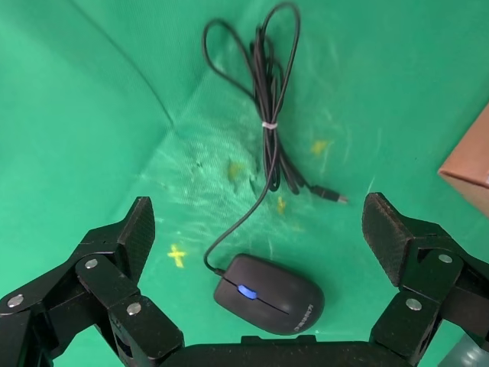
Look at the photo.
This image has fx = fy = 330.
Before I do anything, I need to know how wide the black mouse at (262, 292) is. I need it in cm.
5.6 cm
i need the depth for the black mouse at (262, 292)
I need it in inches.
11.0 in
